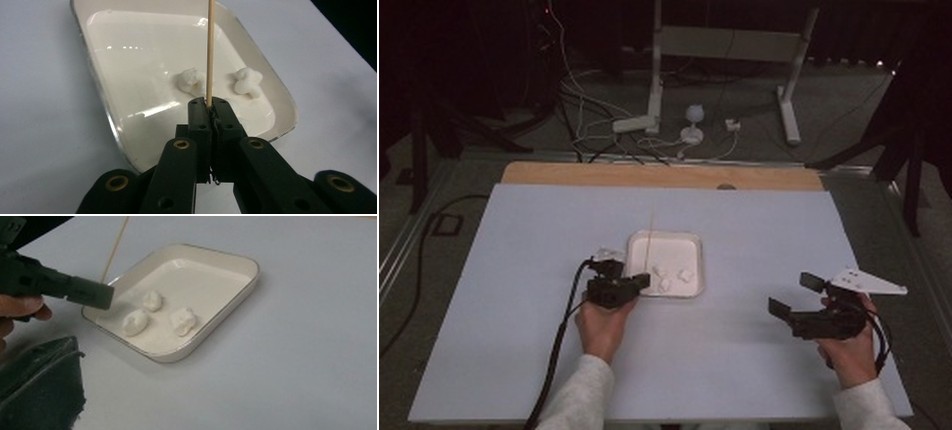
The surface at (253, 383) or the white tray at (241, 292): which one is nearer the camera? the surface at (253, 383)
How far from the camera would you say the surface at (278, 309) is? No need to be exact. 29 centimeters
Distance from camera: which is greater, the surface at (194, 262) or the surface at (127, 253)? the surface at (127, 253)
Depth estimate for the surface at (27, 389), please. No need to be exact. 7 centimeters
